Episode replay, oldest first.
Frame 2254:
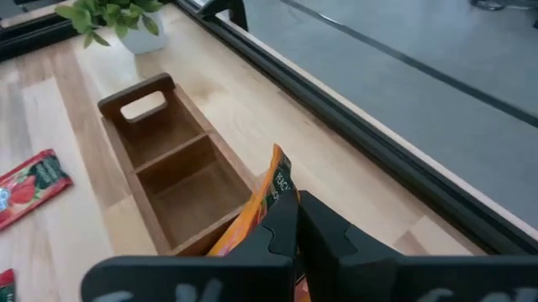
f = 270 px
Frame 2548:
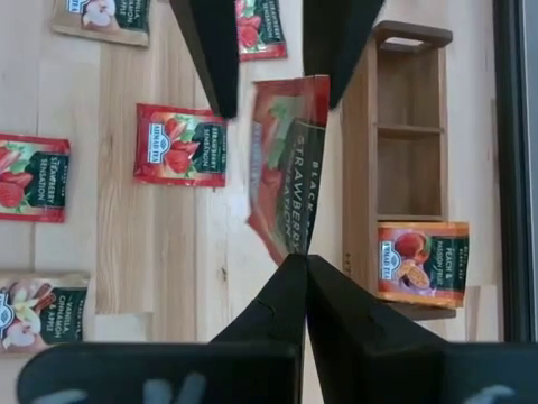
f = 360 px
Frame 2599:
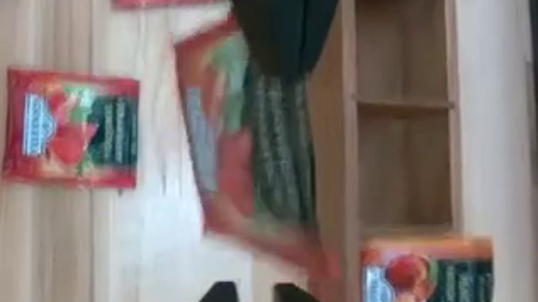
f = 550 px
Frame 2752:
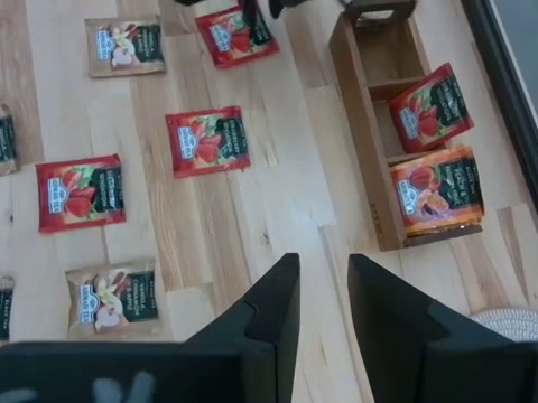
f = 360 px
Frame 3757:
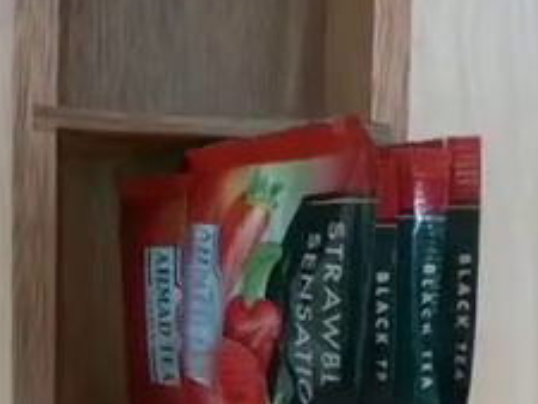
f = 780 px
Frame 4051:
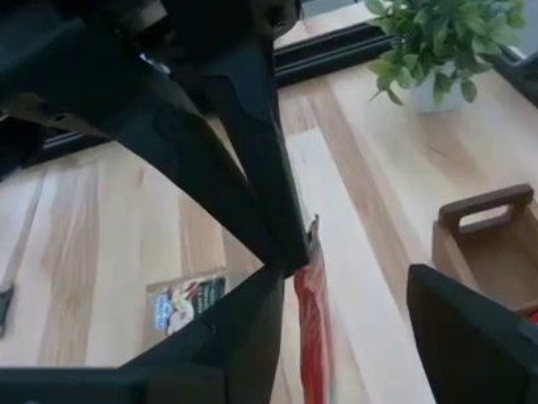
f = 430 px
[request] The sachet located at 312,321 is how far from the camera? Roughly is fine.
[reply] About 13 cm.
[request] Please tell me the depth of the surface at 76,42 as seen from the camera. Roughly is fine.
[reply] About 10 cm.
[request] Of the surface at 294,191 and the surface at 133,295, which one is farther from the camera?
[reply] The surface at 133,295.
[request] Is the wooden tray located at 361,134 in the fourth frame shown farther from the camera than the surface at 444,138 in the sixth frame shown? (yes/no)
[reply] No.
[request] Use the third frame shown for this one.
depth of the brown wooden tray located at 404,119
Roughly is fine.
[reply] About 38 cm.
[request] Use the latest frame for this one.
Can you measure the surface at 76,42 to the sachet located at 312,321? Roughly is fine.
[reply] About 9 cm.
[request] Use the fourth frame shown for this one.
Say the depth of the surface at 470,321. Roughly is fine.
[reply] About 6 cm.
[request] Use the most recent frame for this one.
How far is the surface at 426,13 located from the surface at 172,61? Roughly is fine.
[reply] About 32 cm.
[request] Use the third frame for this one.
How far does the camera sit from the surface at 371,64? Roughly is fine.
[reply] About 39 cm.
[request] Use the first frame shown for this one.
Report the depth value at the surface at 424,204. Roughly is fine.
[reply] About 23 cm.
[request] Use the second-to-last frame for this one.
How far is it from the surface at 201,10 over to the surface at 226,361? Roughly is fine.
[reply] About 9 cm.
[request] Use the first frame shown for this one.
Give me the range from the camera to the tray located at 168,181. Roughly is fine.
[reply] About 23 cm.
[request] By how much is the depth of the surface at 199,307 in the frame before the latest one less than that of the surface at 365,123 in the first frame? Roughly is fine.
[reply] 10 cm.
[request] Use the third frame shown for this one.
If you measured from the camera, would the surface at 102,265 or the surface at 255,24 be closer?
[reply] The surface at 255,24.
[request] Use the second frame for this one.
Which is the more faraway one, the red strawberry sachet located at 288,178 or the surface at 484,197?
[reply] The surface at 484,197.
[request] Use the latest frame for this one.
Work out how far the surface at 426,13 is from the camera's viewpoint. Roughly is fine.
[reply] About 38 cm.
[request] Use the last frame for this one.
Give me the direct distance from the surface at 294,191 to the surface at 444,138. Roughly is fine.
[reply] About 38 cm.
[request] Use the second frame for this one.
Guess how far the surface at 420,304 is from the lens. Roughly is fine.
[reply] About 30 cm.
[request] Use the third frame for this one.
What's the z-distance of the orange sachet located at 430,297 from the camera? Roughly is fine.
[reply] About 31 cm.
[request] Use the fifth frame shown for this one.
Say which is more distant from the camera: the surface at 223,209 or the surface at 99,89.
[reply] The surface at 99,89.
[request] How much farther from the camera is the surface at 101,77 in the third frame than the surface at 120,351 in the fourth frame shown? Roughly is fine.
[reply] 29 cm.
